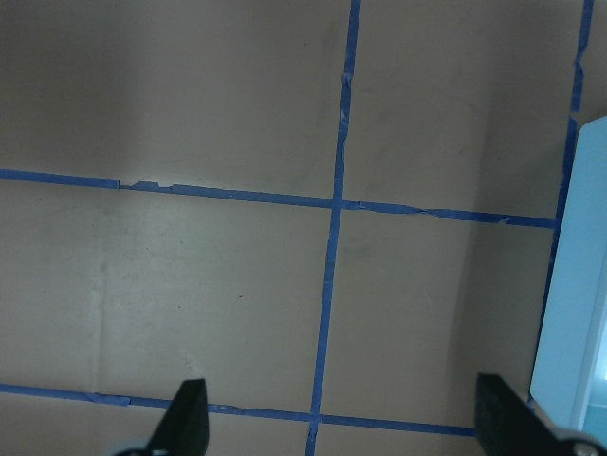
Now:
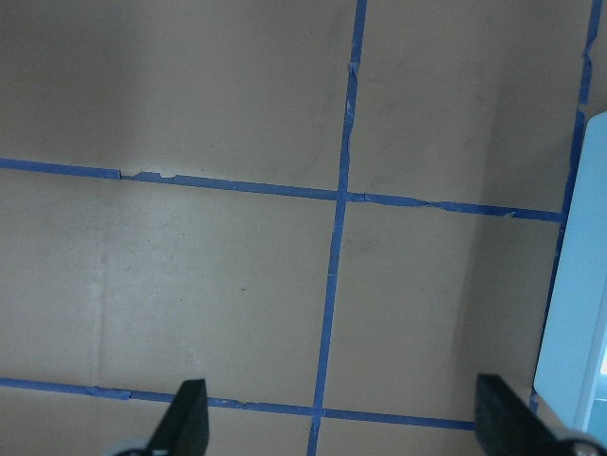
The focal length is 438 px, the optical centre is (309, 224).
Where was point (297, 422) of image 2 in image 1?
[294, 428]
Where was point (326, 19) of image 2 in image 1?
[320, 31]
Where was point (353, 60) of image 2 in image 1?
[346, 71]
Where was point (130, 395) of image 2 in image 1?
[130, 401]
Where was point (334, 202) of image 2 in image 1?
[329, 210]
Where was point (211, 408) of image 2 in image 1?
[209, 414]
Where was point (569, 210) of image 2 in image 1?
[563, 217]
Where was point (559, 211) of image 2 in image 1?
[552, 218]
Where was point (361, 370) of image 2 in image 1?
[358, 376]
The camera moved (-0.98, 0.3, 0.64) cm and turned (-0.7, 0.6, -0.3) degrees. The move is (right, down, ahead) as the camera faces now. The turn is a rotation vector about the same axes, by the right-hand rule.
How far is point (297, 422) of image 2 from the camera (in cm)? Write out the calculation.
Match in image 1: (294, 428)
Lens distortion: small
With the camera's turn undone = (294, 428) rotated by (0.7, -0.6, 0.3) degrees = (288, 422)
Disparity in x = 288 - 297 = -9 px, too small to triangulate
Depth ≈ 48.9 cm
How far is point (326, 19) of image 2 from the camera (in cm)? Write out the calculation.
Match in image 1: (320, 31)
Lens distortion: small
With the camera's turn undone = (320, 31) rotated by (0.7, -0.6, 0.3) degrees = (316, 25)
Disparity in x = 316 - 326 = -10 px
Pixels from centre = 316 - 309 = 7 px
Depth = (focal length · move right - pixels from centre · move ahead) / disparity = (438 · (-0.98) - 7 · 0.64) / (-10) = (-429.24 - 4.48) / (-10) = -433.72 / (-10) = 43.4 cm
